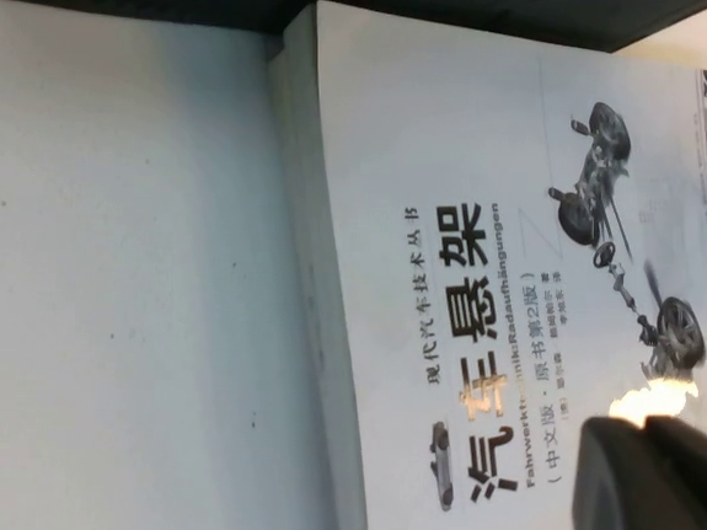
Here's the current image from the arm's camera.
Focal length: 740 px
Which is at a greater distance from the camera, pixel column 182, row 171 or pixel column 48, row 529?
Pixel column 182, row 171
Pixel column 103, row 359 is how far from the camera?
23.9 centimetres
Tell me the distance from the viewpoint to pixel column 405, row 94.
28.4 centimetres
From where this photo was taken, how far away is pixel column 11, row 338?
22.7 centimetres
